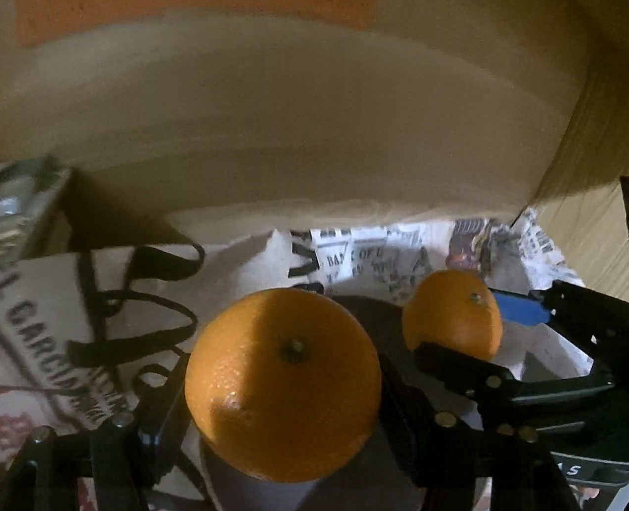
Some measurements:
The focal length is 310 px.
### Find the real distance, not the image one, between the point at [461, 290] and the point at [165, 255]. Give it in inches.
6 inches

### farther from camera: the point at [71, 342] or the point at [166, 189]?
the point at [166, 189]

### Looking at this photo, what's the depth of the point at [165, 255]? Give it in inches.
5 inches

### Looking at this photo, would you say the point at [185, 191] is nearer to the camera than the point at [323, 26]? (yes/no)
no

